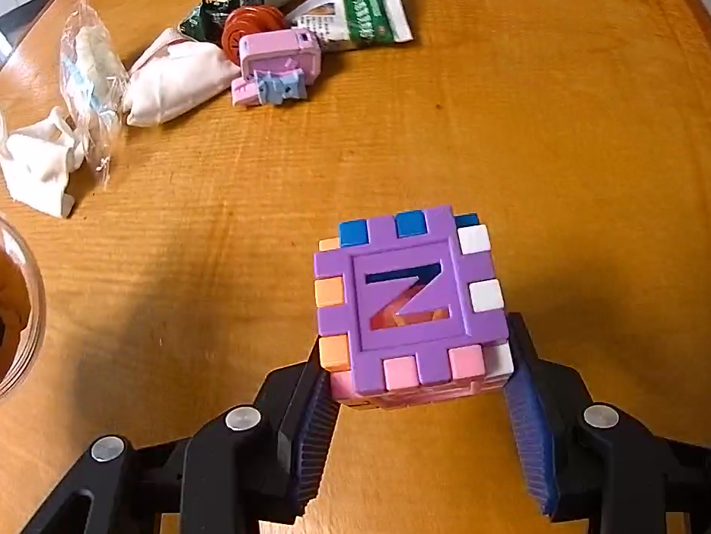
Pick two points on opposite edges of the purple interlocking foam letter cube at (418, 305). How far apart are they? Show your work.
True size ≈ 4.0 cm
Opposite edges: (317, 323), (501, 292)
Size in the image = √((501 - 317)² + (323 - 292)²) = 187 px
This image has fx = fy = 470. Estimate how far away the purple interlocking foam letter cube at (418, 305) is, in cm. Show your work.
Distance from the camera = focal length · true size / size in the image = 470 · 4.0 / 187 = 10.1 cm
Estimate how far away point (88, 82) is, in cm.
23.4
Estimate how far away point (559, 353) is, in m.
0.170
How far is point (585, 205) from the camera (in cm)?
20.1
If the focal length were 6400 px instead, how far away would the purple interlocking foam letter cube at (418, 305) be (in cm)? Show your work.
Distance from the camera = focal length · true size / size in the image = 6400 · 4.0 / 187 = 136.9 cm
